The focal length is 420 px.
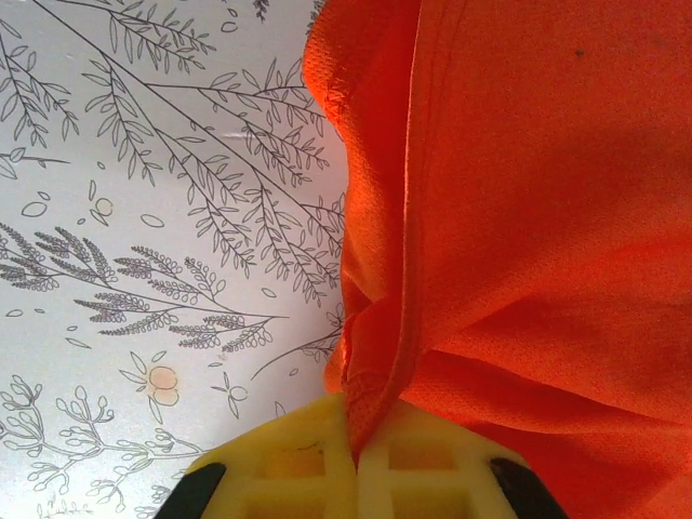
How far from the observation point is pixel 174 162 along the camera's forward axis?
141mm

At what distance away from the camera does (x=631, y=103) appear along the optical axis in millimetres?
134

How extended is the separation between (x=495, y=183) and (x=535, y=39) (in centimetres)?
4.6

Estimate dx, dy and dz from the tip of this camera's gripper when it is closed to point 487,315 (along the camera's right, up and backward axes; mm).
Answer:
(43, 16, -44)

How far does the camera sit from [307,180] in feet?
0.474

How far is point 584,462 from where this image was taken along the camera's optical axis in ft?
0.498

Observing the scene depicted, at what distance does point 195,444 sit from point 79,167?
114 mm

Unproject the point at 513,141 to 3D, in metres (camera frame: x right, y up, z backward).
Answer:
(0.052, 0.038, -0.134)

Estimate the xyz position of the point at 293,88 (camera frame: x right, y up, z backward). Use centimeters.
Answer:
(-1.8, 5.6, -13.7)

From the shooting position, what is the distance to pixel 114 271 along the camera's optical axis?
0.150 m

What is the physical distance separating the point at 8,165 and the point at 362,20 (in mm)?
125

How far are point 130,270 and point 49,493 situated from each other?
0.348 ft

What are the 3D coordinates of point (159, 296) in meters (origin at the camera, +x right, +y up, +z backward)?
(-0.069, -0.013, -0.153)

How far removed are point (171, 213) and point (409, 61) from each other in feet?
0.305

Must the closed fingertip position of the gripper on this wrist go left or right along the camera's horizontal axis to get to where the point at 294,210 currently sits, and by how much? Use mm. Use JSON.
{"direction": "left", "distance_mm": 21}

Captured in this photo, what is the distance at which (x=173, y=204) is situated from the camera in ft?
0.474

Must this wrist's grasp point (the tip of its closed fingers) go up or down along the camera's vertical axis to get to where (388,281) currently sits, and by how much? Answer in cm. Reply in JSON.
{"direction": "up", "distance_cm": 2.8}

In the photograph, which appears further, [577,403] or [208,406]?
[208,406]

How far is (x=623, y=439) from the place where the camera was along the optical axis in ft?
0.490

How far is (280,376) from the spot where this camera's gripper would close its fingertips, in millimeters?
76

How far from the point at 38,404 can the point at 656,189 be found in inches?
9.31

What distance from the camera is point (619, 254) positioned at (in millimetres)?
140

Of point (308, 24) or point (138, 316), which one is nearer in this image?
point (308, 24)

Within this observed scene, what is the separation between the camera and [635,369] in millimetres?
144
